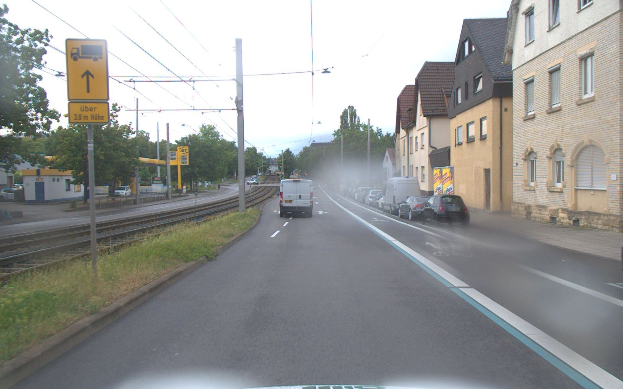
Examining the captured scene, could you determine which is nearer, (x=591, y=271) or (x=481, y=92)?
(x=591, y=271)

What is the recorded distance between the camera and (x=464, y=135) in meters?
37.5

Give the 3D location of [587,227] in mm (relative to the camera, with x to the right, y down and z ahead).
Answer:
(10280, 1303, 19897)

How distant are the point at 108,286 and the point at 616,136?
17.4 metres

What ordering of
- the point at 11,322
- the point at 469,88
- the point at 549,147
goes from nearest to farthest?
1. the point at 11,322
2. the point at 549,147
3. the point at 469,88

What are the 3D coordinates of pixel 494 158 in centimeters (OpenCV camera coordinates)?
(1061, -188, 3120)

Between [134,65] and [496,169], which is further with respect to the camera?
[496,169]

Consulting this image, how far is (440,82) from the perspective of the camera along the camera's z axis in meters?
51.6

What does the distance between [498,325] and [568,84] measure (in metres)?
18.4

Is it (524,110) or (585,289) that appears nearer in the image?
(585,289)

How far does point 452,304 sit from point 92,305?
4.74m

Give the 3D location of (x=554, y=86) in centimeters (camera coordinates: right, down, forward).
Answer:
(1051, -444, 2319)

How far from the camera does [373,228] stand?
889 inches

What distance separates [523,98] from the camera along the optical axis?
2643cm

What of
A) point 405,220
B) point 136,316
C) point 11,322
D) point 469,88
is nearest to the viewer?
point 11,322

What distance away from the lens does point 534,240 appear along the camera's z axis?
1761cm

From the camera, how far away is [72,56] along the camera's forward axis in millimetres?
7973

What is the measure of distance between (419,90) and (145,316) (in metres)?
50.5

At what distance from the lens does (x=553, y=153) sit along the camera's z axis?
23346 mm

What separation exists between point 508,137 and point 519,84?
4.75m

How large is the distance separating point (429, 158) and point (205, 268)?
42.2 m

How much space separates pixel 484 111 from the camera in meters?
32.6

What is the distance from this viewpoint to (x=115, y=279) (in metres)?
8.27
